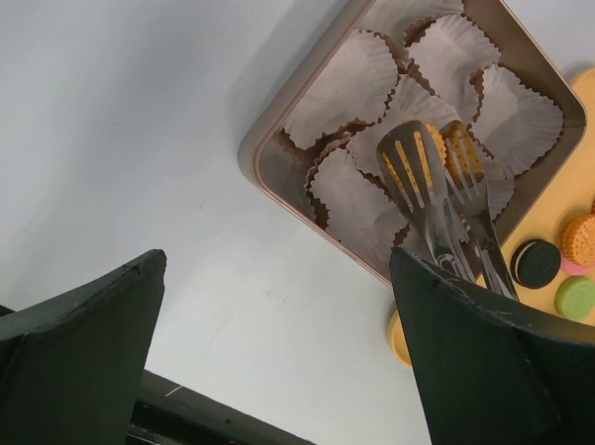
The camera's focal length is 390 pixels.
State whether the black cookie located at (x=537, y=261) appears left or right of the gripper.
Right.
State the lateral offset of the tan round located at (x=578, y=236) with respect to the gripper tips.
Right 10.5 inches.
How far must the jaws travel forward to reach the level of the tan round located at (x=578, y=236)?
4.6 inches.
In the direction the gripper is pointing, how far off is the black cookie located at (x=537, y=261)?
4.0 inches.
